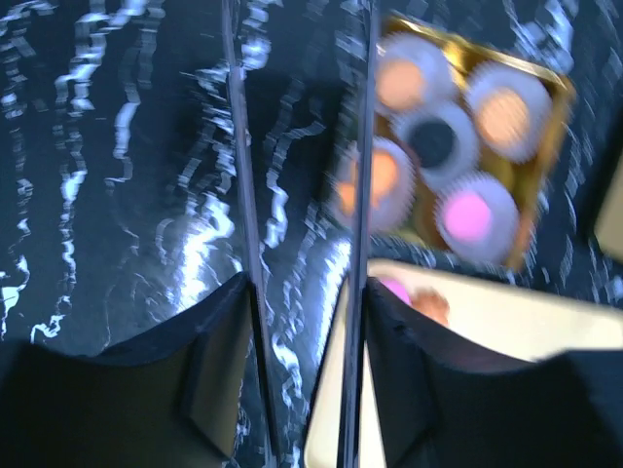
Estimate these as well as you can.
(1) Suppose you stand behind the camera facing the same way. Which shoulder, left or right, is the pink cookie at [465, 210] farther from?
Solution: Left.
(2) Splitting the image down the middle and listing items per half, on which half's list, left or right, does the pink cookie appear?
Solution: Right.
